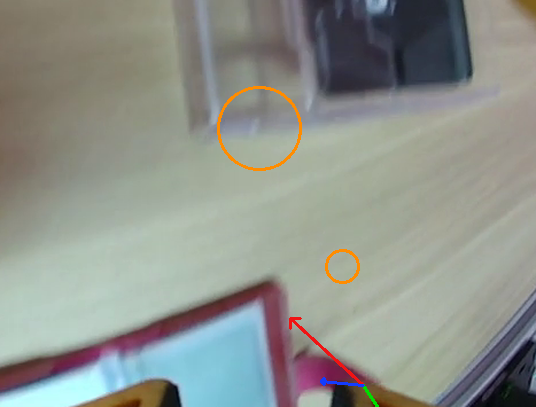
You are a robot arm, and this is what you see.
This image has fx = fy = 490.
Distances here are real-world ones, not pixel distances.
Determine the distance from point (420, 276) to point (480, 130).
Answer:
4.5 in.
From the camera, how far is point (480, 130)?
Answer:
12.2 in.
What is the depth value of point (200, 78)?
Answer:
6.7 in.
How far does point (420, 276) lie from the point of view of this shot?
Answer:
10.9 in.
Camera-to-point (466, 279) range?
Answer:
12.5 in.
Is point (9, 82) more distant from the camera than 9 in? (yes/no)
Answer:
No.
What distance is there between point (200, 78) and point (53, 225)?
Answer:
2.9 in.
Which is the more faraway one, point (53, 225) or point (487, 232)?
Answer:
Point (487, 232).
